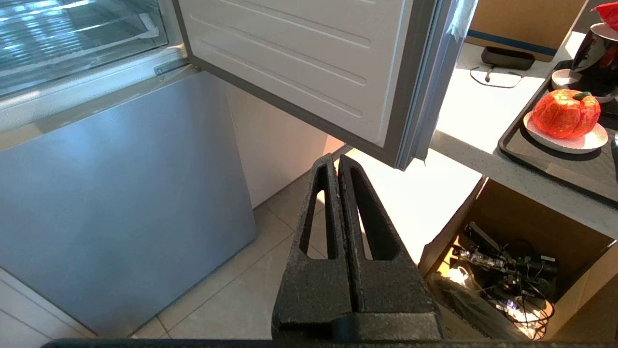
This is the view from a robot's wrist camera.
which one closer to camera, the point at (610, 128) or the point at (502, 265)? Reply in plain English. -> The point at (610, 128) is closer.
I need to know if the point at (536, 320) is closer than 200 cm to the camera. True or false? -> True
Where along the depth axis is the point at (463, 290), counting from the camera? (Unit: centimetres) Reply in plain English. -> 114.3 cm from the camera.
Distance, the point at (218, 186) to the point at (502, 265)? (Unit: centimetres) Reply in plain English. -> It comes to 101.9 cm.
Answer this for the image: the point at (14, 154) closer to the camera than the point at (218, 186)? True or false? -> True
